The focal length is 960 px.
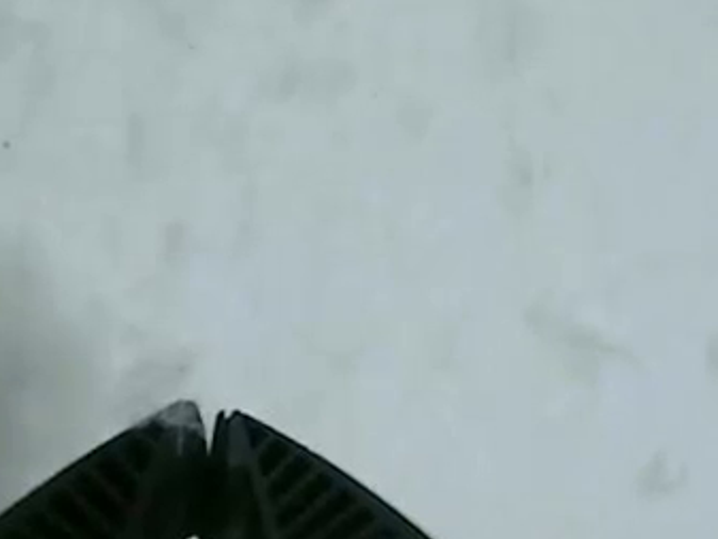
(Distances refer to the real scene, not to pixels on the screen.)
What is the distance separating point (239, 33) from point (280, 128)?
1.9 centimetres

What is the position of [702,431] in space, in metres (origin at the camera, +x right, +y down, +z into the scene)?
(0.073, 0.035, 0.219)

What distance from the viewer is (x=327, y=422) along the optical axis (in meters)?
0.179

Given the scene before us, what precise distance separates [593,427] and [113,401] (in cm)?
10.1

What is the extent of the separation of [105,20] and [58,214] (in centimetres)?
3.7

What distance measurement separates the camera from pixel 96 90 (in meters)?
0.168

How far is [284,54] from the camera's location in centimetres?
18.6

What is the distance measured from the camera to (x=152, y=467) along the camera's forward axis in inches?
4.51

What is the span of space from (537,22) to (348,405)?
9.4 centimetres

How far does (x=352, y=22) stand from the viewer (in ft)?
0.637

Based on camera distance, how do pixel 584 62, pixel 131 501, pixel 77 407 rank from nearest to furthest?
pixel 131 501, pixel 77 407, pixel 584 62

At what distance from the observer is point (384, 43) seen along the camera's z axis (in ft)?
0.646

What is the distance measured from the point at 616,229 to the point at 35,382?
0.418 ft

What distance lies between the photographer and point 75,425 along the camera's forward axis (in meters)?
0.158

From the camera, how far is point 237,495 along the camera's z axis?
0.117 metres

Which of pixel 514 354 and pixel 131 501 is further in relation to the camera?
pixel 514 354

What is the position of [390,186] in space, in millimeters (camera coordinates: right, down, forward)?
(6, -16, 193)

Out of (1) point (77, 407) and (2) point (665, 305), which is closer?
(1) point (77, 407)

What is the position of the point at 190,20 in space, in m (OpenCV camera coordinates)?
(-0.031, -0.046, 0.178)

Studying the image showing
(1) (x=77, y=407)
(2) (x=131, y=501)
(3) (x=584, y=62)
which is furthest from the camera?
(3) (x=584, y=62)

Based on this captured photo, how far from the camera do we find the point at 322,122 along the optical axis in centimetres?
18.8

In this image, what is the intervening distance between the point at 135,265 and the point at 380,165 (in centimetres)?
5.4
